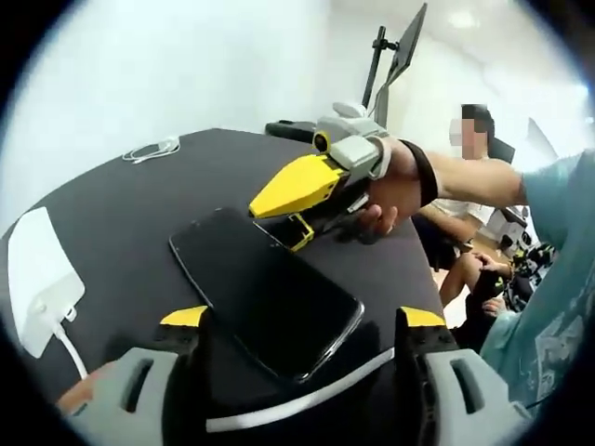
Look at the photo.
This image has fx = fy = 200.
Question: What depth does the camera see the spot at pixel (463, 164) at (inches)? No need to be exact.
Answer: 7

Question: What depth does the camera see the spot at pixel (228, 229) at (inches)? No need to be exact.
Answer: 7

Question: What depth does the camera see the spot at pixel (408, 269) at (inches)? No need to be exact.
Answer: 7

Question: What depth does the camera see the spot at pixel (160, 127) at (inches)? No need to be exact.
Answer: 17

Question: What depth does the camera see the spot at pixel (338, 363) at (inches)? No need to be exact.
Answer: 4

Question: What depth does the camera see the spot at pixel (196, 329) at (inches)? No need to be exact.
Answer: 3

